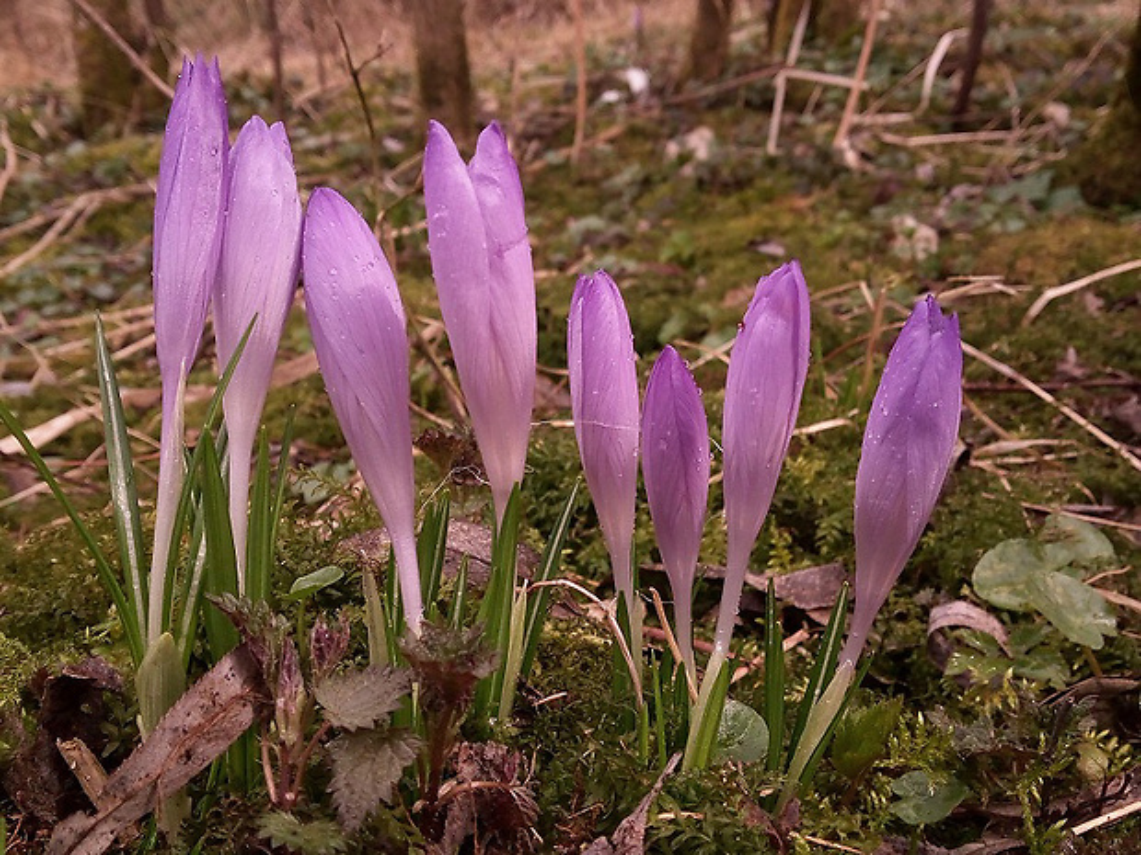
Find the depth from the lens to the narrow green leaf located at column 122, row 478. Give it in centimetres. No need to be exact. Roughly 34 cm.
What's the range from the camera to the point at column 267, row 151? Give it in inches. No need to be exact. About 12 in from the camera.
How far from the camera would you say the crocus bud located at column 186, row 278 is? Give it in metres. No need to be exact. Close to 0.31 m.
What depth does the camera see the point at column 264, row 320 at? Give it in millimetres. It's 315 mm away.
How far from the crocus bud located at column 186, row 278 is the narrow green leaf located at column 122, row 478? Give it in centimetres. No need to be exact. My estimate is 5 cm.
